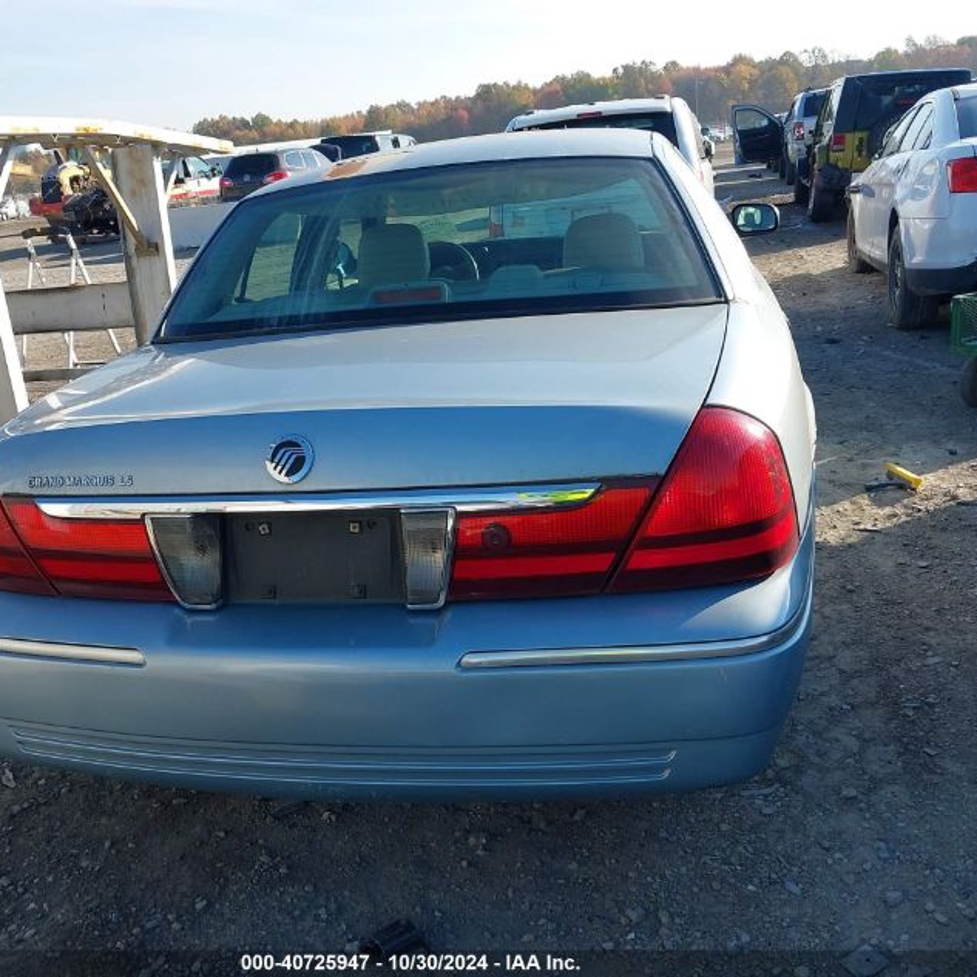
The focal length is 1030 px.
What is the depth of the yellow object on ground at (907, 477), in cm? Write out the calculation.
Endpoints: (884, 467), (923, 486)
Actual size ≈ 19.6 cm
Apparent size = √((923 − 884)² + (486 − 467)²) = 43 px
Distance = focal length × actual size ÷ apparent size = 1030 × 19.6 ÷ 43 = 469.5 cm
